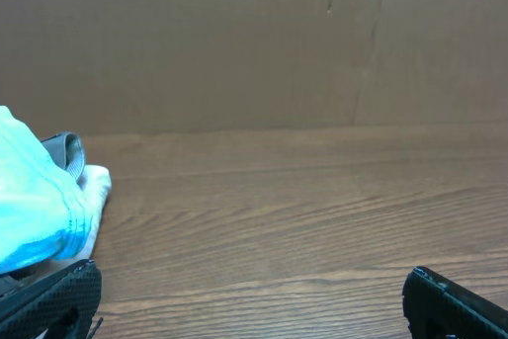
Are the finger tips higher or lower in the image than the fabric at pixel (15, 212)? lower
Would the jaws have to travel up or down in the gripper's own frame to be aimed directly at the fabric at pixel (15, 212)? down
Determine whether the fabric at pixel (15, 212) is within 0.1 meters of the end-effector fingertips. no
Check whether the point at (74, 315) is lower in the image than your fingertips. yes
